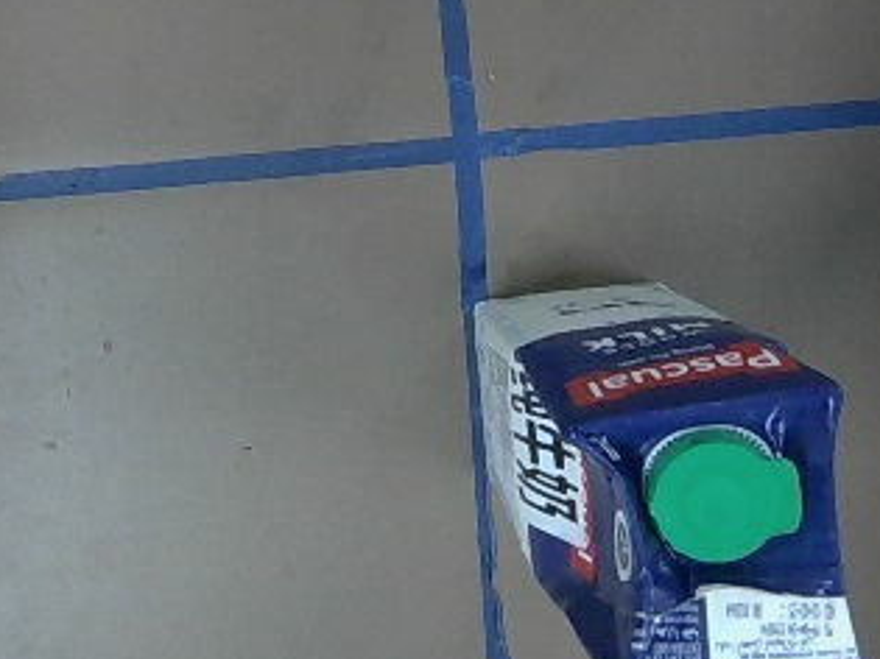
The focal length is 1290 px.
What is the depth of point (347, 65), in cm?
49.2
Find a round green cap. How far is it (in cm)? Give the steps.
Pixel: (724, 492)
Endpoints: (646, 495), (800, 495)
Size in the image = 800 − 646 = 154 px
Actual size ≈ 3.7 cm
Distance from the camera = focal length × actual size / size in the image = 1290 × 3.7 / 154 = 31.0 cm
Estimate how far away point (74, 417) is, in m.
0.505
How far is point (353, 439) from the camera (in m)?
0.510
